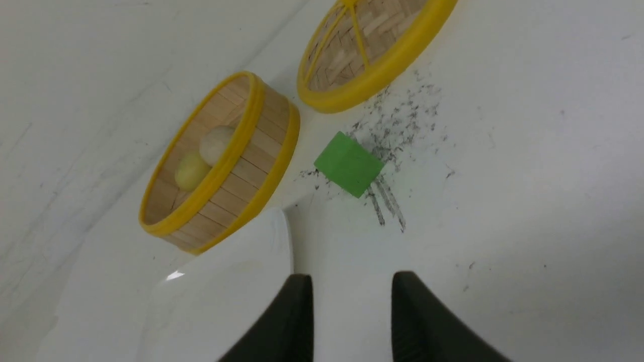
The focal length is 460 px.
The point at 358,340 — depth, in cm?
28.6
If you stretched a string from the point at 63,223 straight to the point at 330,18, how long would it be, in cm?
89.2
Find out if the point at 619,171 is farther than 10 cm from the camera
yes
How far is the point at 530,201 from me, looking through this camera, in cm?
24.6
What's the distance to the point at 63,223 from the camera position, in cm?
108.6
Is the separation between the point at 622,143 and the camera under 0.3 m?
yes
